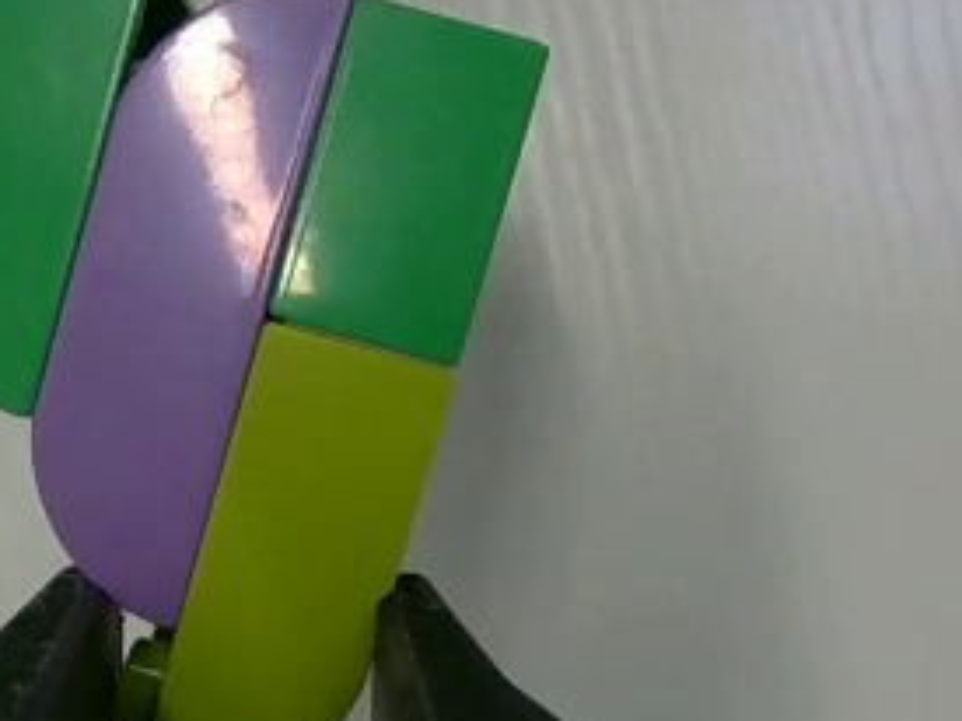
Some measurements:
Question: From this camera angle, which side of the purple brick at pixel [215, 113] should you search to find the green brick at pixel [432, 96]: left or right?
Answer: right

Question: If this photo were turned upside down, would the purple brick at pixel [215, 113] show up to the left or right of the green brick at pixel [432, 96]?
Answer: right

